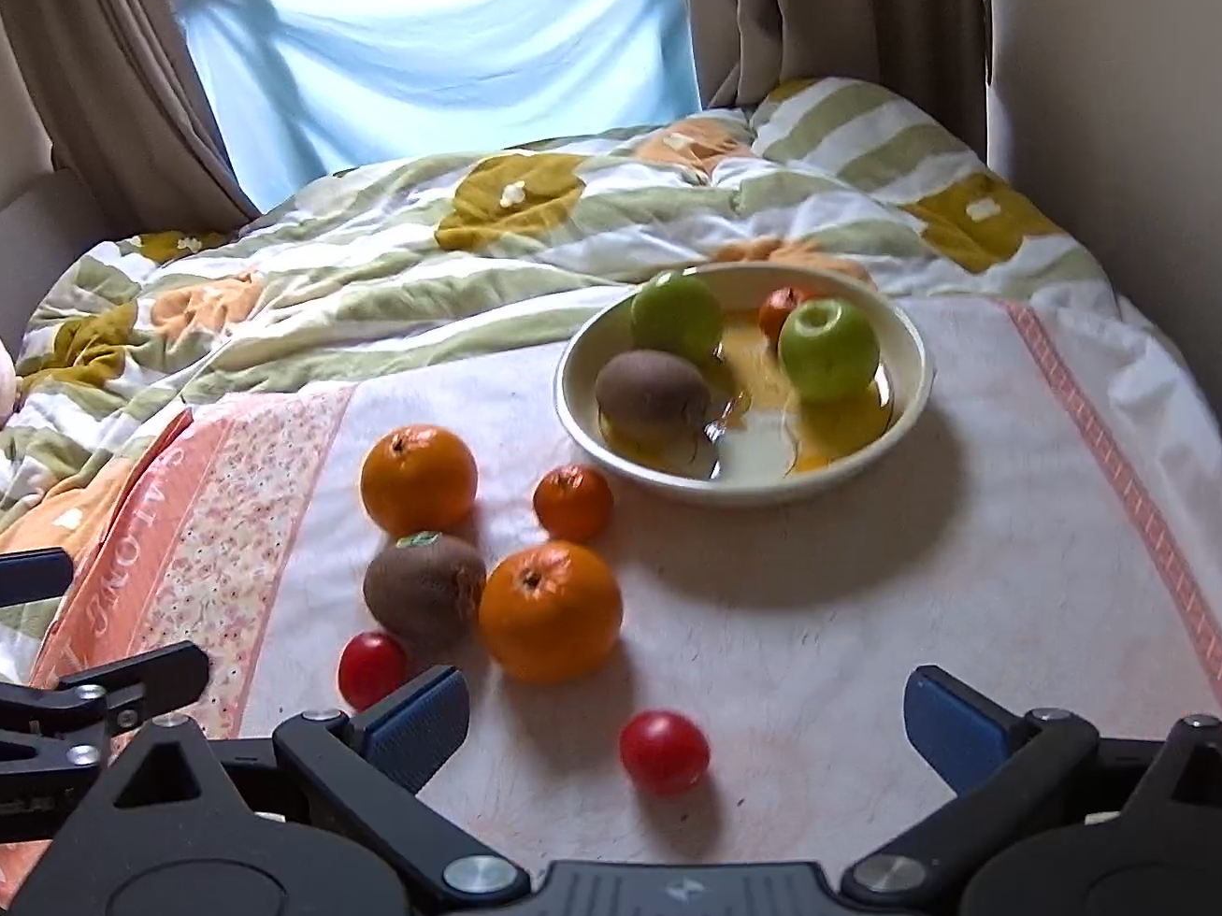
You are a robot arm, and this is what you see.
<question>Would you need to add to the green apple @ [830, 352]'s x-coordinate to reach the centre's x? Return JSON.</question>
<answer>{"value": "no"}</answer>
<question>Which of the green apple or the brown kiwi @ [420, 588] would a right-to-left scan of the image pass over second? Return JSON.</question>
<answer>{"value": "the brown kiwi"}</answer>
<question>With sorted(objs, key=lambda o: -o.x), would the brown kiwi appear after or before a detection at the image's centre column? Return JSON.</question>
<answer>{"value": "after"}</answer>
